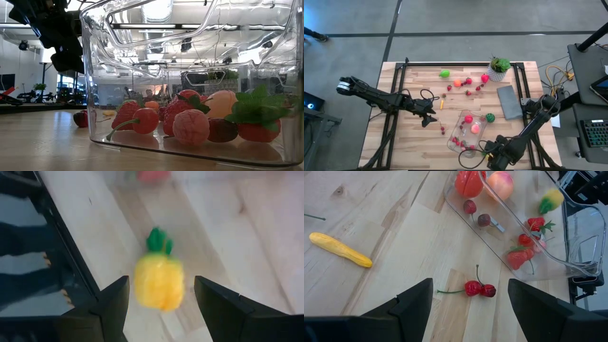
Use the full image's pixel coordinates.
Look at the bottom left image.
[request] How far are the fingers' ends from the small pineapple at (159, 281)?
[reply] 3 centimetres, roughly.
